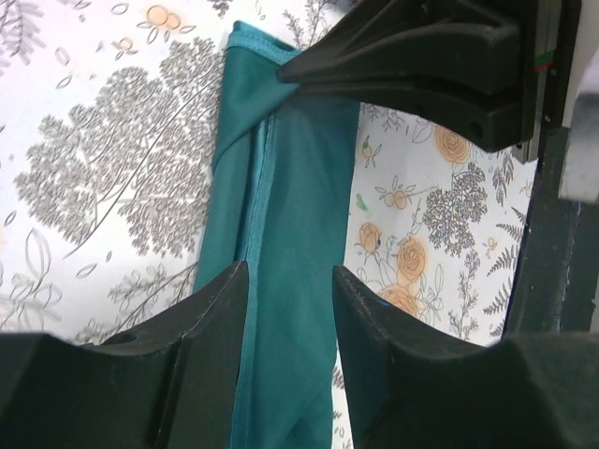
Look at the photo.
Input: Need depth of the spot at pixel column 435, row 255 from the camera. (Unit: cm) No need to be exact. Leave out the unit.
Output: 27
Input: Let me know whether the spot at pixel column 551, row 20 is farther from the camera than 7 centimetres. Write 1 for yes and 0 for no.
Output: 1
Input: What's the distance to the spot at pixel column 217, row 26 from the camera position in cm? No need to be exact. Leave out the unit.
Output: 20
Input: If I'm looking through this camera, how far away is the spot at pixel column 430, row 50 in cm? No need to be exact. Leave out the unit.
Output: 14
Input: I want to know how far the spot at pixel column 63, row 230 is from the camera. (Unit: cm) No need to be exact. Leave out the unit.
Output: 16
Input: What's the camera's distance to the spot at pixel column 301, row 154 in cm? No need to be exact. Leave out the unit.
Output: 21
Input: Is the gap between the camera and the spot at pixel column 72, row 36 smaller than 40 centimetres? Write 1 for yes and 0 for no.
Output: 1
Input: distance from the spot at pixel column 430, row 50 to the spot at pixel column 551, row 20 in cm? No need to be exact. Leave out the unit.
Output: 4
